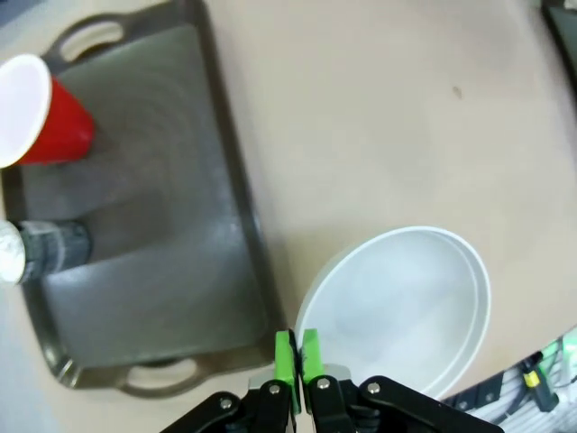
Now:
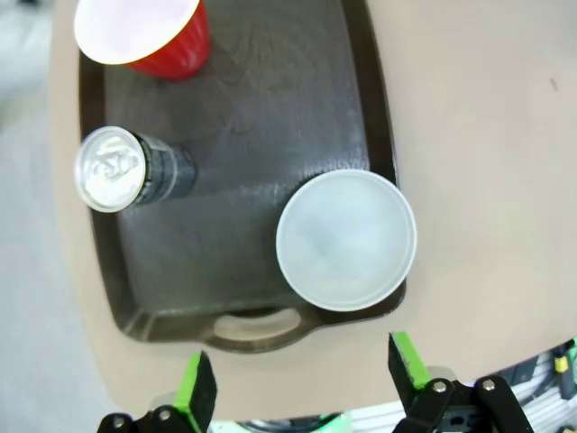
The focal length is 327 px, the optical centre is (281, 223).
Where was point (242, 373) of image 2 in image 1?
[163, 416]
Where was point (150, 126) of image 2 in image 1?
[53, 206]
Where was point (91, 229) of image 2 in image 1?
[23, 295]
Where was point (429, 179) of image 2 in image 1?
[313, 220]
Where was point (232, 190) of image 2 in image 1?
[122, 256]
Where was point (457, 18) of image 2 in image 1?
[336, 44]
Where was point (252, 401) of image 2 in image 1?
out of view
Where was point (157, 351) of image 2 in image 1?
[89, 397]
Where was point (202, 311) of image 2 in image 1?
[116, 362]
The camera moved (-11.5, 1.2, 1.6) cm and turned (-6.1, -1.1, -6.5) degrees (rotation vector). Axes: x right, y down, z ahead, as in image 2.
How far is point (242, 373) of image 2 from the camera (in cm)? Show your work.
Same point in image 1: (163, 416)
Lens distortion: too large to triangulate
Estimated depth ≈ 33.4 cm
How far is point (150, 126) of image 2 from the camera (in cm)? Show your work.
Same point in image 1: (53, 206)
Lens distortion: too large to triangulate
Estimated depth ≈ 28.1 cm
